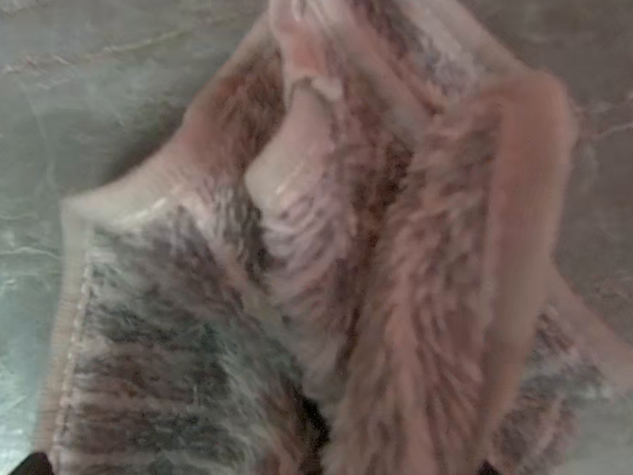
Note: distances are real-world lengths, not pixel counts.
### How far is the spot at <581, 432> away from the spot at <579, 31>? A rough figure will do. Don't use digits.
Ten centimetres

### Tell me which of the spot at <625, 90> and the spot at <38, 90> is more distant from the lens.
The spot at <625, 90>

### Can you tell how far the spot at <581, 432> is from the camera? A rough figure will do. Don't use digits.
Fourteen centimetres

### Is the spot at <143, 448> more distant from the camera than 20 centimetres? Write 1 for yes and 0 for no.
0

### Find the depth of the spot at <10, 37>. A rough figure will do. Don't use digits.
Ten centimetres

### What's the z-distance of the spot at <579, 31> from the camera? A rough figure will do. Don't use digits.
Fourteen centimetres

### distance camera the spot at <35, 230>
A rough figure will do. Don't use digits.
Eleven centimetres

### Compute the norm of the vector from the spot at <10, 37> to the spot at <143, 448>. A rough figure will do. Don't use digits.
Ten centimetres

